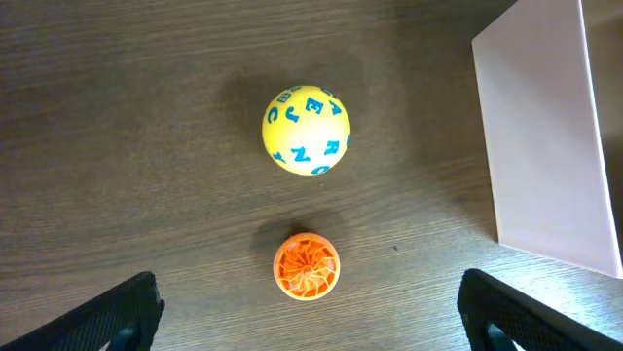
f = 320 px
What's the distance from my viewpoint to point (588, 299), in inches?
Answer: About 10.9 in.
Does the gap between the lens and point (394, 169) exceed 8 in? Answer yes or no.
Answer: Yes.
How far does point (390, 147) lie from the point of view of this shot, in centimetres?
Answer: About 27.7 cm.
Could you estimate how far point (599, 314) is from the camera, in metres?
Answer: About 0.278 m.
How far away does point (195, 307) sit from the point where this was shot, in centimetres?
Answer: About 26.5 cm.
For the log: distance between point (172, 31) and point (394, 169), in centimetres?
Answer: About 22.8 cm.
